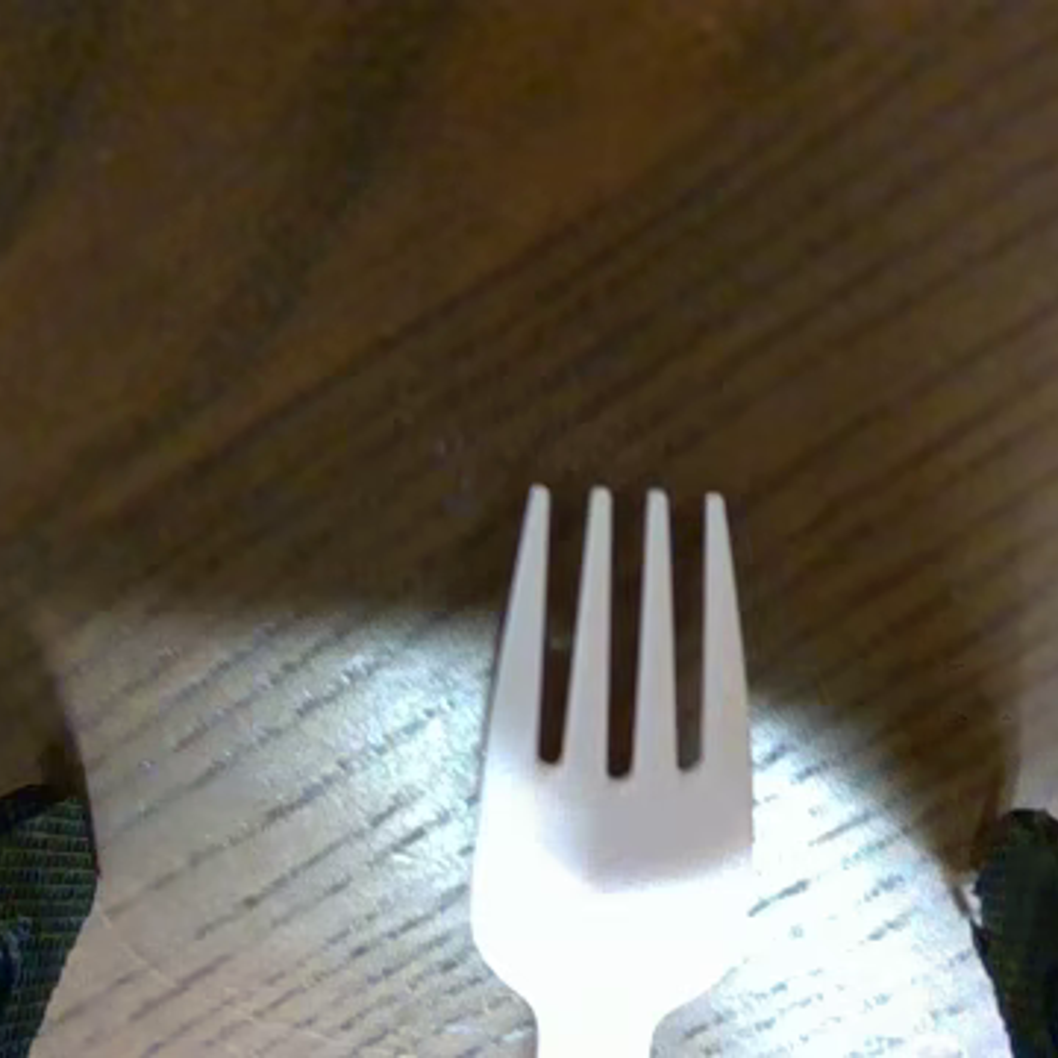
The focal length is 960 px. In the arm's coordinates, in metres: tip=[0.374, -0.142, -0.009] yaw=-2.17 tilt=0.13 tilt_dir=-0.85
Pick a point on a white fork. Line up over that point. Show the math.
White fork: pixel (609, 883)
Going straight down, the gripper lands at: (524, 875)
Gap right in the image: about 0.007 m
Gap up in the image: about 0.004 m
Image right, in the arm's axes = (cos(yaw), sin(yaw)) = (cos(-2.17), sin(-2.17)) = (-0.564, -0.826)
Image up, in the arm's axes = (-sin(yaw), cos(yaw)) = (0.826, -0.564)
Move = gap right * image right + gap up * image up = 0.007 * (-0.564, -0.826) + 0.004 * (0.826, -0.564) = (-0.001, -0.008) m
Target = tip + move = (0.374, -0.142) + (-0.001, -0.008) = (0.373, -0.150) m
Length of the move = sqrt((-0.001)^2 + (-0.008)^2) = 0.008 m
Lined up already (within 0.02 m)? 0.008 < 0.02, so yes
